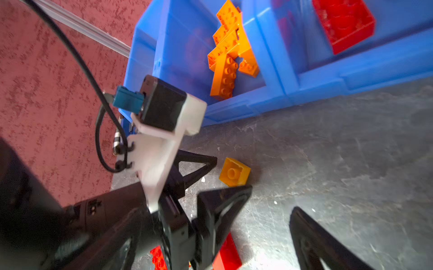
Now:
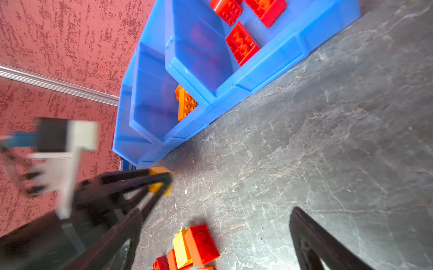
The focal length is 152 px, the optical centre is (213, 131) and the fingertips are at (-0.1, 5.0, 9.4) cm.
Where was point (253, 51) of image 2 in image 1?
[365, 29]
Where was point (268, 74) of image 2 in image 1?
[394, 75]
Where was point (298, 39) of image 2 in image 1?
out of view
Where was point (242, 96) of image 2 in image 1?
[332, 93]
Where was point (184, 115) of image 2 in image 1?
[221, 92]
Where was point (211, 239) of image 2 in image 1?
[232, 244]
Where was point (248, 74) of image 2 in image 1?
[371, 68]
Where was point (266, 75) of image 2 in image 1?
[389, 76]
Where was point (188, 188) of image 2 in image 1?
[207, 177]
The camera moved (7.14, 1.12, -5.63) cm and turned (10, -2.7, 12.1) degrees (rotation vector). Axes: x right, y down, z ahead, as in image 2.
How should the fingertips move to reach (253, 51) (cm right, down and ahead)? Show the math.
Same point in image 1: (365, 29)
Lens distortion: small
Without the rotation = (365, 29) rotated by (-10, 2.7, -12.1) degrees = (341, 33)
Parallax in x = 341 - 253 = 88 px
Pixels from centre = 341 - 213 = 128 px
Depth = (focal length × move right - pixels from centre × move ahead) / parallax = (152 × 7.14 - 128 × (-5.63)) / 88 = (1085.28 - (-720.64)) / 88 = 1805.92 / 88 = 20.5 cm
Right of the camera ≈ 5.3 cm
Down from the camera ≈ -10.2 cm
From the fingertips = (right, down, depth) - fingertips = (5.3, -10.2, 20.5) - (-0.1, 5.0, 9.4) = (5.4, -15.2, 11.1) cm
If I closed now, would that point be between the fingertips? no
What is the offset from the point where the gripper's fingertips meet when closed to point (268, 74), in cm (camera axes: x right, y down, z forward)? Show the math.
Same point in image 1: (394, 75)
Lens distortion: small
Without the rotation = (394, 75) rotated by (-10, 2.7, -12.1) degrees = (386, 65)
Parallax in x = 386 - 268 = 118 px
Pixels from centre = 386 - 213 = 173 px
Depth = (focal length × move right - pixels from centre × move ahead) / parallax = (152 × 7.14 - 173 × (-5.63)) / 118 = (1085.28 - (-973.99)) / 118 = 2059.27 / 118 = 17.5 cm
Right of the camera ≈ 6.3 cm
Down from the camera ≈ -6.2 cm
From the fingertips = (right, down, depth) - fingertips = (6.3, -6.2, 17.5) - (-0.1, 5.0, 9.4) = (6.4, -11.2, 8.1) cm
If I closed now, would that point be between the fingertips? no
